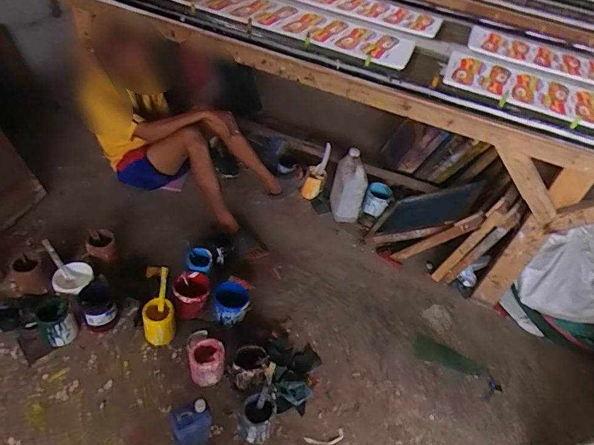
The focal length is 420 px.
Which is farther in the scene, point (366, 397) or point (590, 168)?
point (366, 397)

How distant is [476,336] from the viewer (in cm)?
163.4

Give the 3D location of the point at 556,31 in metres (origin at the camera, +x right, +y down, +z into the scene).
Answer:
(1.261, -0.927, 2.047)

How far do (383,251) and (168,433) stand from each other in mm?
1102

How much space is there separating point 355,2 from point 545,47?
86.2 centimetres

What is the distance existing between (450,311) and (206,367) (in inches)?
38.92

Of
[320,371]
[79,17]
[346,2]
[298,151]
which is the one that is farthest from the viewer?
[298,151]

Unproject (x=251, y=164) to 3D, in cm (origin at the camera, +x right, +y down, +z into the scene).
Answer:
(-20.4, -26.3, 193.3)

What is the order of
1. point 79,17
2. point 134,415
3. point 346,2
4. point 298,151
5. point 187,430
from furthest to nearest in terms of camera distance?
point 298,151 > point 346,2 > point 79,17 > point 134,415 > point 187,430

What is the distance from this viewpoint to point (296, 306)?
164.7 cm

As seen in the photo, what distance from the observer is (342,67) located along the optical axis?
4.605ft

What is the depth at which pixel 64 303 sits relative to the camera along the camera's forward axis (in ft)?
4.684

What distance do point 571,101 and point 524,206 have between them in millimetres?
393

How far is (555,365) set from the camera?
1601 millimetres

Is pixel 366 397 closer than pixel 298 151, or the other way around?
pixel 366 397

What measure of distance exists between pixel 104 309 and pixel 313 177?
110.9 cm

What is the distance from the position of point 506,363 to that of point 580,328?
1.095 ft

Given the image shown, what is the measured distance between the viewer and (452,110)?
1.340 meters

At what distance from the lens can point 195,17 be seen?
4.897ft

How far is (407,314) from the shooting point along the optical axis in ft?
5.552

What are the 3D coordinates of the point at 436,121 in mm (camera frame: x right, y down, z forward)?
(453, -328, 1376)

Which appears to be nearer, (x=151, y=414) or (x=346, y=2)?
(x=151, y=414)

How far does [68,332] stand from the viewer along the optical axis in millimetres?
1381
